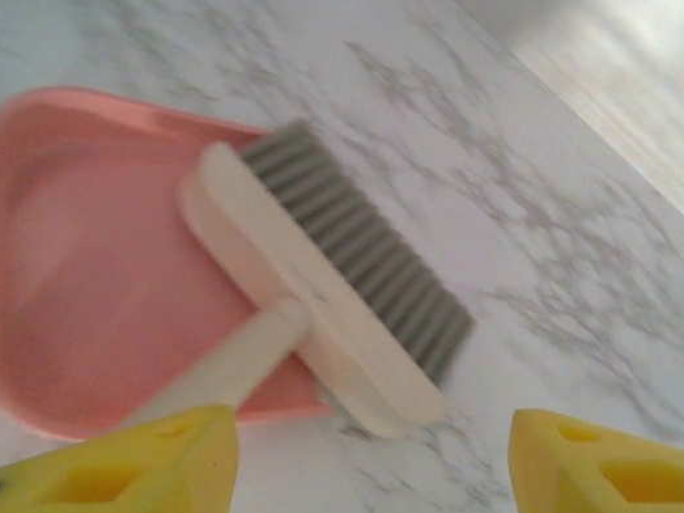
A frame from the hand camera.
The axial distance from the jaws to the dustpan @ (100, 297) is 0.101 m.
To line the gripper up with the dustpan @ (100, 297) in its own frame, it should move 0.108 m left and 0.035 m down.
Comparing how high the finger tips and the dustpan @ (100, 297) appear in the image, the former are lower.
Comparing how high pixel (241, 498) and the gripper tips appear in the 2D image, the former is lower.
